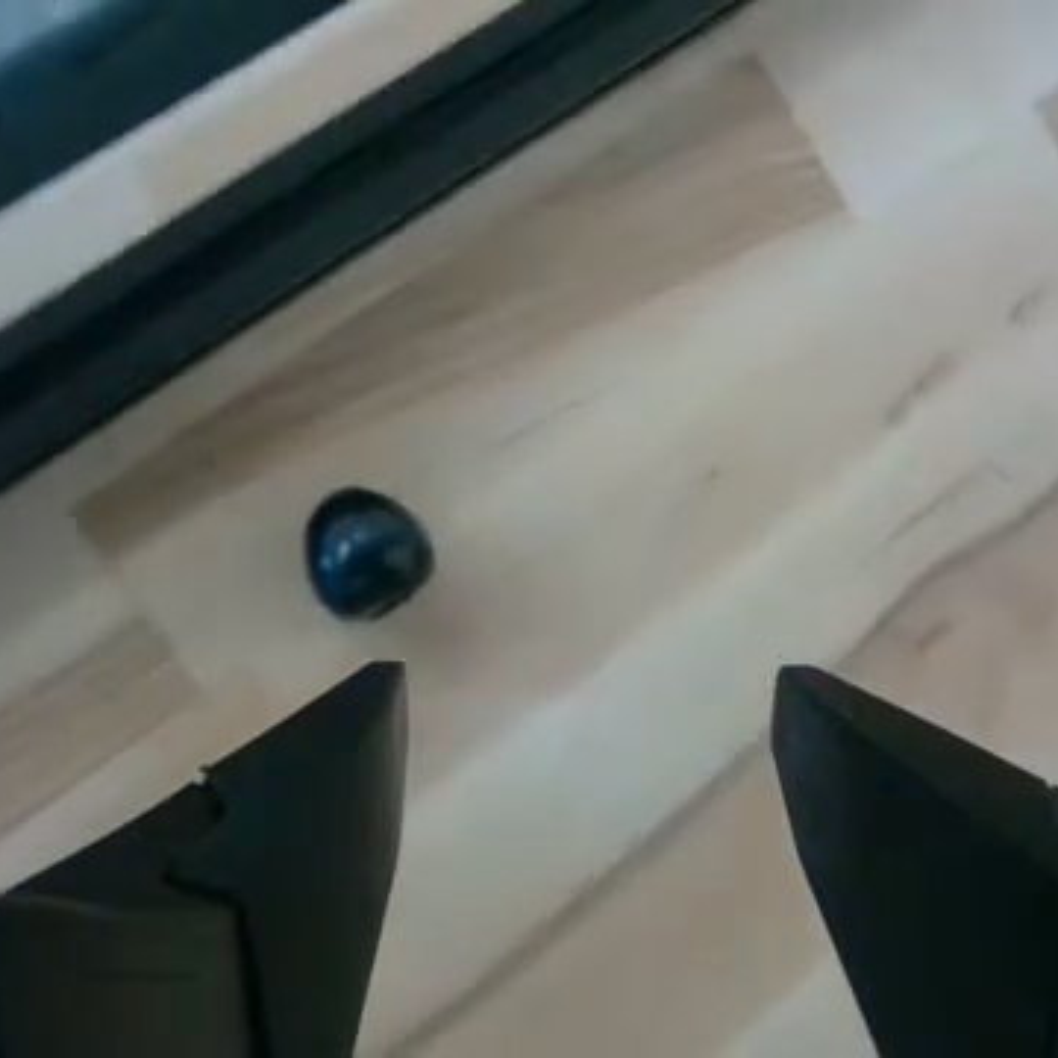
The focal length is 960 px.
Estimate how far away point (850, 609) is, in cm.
22.0
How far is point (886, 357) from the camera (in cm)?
22.2
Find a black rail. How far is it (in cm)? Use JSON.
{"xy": [148, 295], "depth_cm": 19.4}
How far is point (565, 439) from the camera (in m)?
0.21
